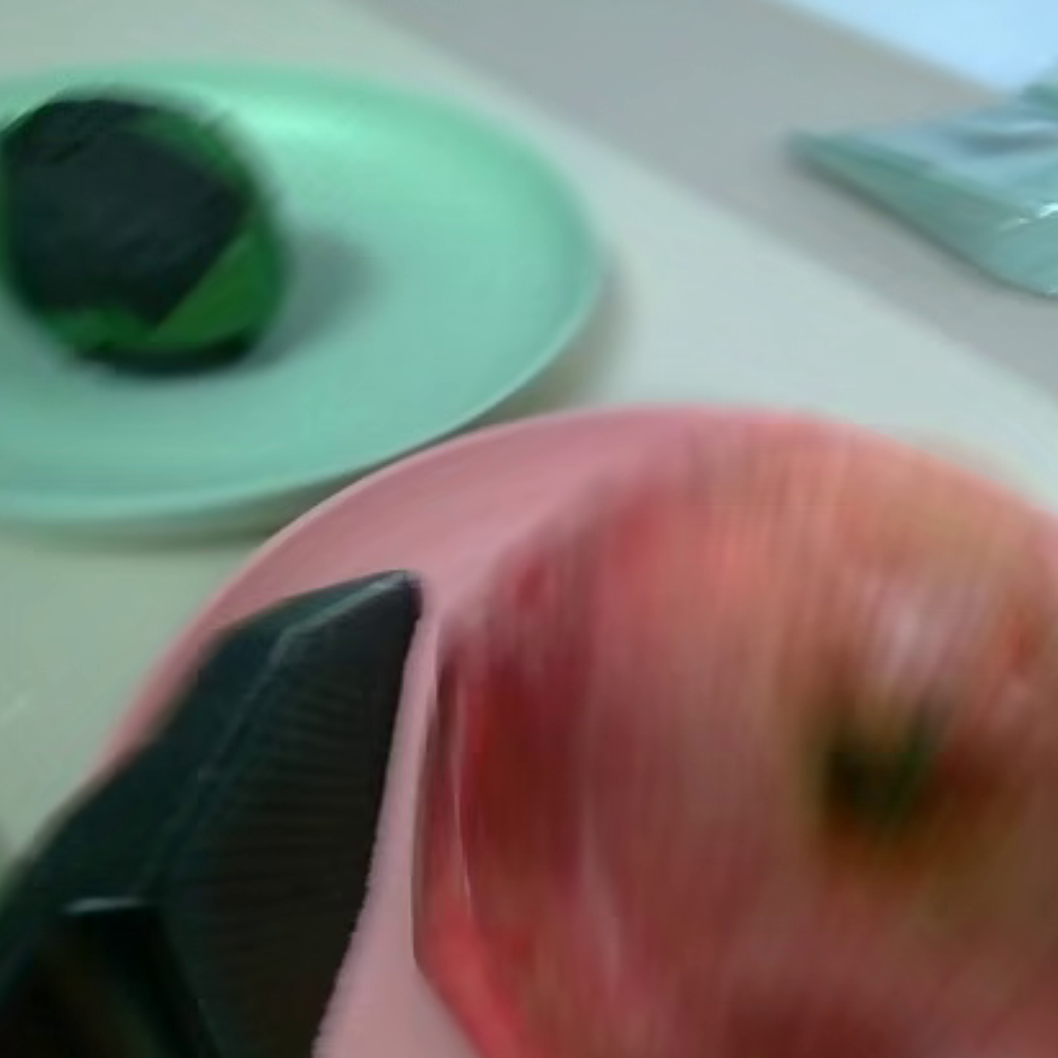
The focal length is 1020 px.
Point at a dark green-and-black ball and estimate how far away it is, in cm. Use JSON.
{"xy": [129, 219], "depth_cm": 20.5}
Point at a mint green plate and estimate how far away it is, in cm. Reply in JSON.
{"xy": [448, 263], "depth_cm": 27.8}
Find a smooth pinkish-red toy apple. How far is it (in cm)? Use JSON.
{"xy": [915, 771], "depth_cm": 8.5}
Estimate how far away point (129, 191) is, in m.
0.207
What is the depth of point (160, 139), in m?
0.215
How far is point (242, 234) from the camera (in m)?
0.227
